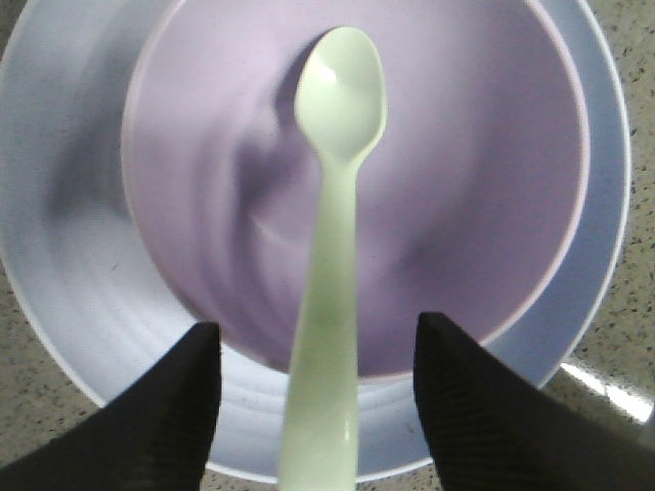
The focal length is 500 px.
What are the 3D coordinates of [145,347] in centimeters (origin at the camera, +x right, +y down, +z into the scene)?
(-6.3, 4.6, 18.8)

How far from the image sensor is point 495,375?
88 mm

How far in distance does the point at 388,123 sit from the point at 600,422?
6.55 inches

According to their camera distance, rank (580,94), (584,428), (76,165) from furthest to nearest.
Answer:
(76,165) > (580,94) > (584,428)

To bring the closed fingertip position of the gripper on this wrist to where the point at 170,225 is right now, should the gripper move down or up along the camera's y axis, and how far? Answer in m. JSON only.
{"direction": "up", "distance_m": 0.030}

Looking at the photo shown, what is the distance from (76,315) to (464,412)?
134mm

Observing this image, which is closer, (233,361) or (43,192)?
(43,192)

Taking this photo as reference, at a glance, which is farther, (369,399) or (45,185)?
(369,399)

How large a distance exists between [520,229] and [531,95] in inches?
1.69

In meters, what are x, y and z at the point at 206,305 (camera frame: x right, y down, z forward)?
(-0.032, 0.023, 0.144)

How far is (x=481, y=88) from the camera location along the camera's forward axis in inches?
6.53

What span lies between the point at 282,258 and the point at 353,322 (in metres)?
0.058

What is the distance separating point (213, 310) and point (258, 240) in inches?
1.37

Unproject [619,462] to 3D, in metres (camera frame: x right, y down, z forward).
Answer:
(0.038, 0.030, 0.063)

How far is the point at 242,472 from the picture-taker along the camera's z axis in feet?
0.576

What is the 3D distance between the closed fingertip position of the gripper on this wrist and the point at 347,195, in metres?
0.050

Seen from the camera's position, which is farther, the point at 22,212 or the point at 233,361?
the point at 233,361

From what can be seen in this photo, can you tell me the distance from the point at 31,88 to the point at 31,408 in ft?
0.408

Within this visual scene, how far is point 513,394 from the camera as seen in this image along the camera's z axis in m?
0.083

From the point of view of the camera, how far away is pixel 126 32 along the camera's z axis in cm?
17.4

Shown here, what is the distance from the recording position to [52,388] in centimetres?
20.2

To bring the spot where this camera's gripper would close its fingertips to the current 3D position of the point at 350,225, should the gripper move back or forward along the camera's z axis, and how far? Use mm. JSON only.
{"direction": "forward", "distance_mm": 25}

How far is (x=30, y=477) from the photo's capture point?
60 millimetres

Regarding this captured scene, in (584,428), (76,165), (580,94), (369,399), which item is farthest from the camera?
(369,399)

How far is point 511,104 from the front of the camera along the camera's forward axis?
16.1cm

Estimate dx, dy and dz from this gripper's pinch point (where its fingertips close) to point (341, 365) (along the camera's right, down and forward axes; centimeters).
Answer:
(0.5, 0.2, -0.6)

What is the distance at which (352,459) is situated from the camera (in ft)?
0.343
